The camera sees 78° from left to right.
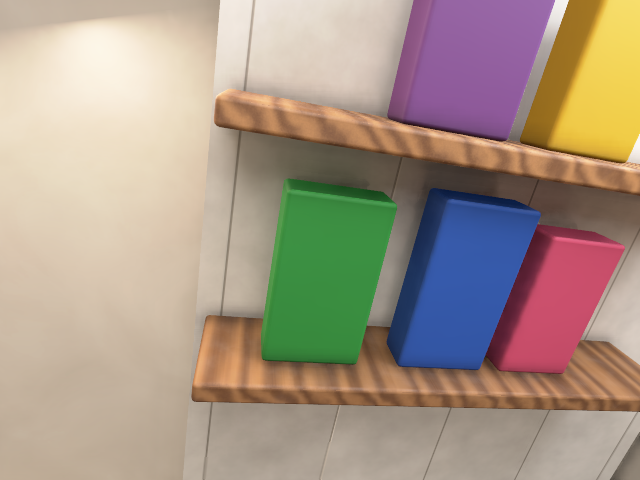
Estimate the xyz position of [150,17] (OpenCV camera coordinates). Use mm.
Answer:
(-358, -470, 834)

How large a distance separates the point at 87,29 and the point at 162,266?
1.841 ft

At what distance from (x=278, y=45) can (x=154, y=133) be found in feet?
1.412

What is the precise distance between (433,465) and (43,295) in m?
1.144

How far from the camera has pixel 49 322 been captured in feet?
3.478

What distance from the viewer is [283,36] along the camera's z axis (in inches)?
25.04

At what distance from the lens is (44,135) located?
0.888 m

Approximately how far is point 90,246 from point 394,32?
0.863 m

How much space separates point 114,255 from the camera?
101.7cm

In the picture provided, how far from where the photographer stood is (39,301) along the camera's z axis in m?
1.034

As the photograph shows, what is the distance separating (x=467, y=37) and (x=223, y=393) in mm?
648

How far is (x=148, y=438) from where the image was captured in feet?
4.141

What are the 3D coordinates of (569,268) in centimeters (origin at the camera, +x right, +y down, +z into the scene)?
(46.0, 5.3, 72.8)

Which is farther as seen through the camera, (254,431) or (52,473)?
(52,473)

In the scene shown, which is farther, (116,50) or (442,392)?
(116,50)

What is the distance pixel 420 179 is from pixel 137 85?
2.139 ft

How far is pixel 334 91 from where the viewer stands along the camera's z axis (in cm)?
68.0

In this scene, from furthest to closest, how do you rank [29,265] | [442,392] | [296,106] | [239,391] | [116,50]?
[29,265] > [116,50] > [442,392] > [239,391] > [296,106]

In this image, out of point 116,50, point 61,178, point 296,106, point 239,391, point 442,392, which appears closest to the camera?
point 296,106

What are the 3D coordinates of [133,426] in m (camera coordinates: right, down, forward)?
(-0.583, 0.583, 1.235)

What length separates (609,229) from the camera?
88.1cm

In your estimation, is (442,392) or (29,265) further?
(29,265)

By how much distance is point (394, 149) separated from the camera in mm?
529
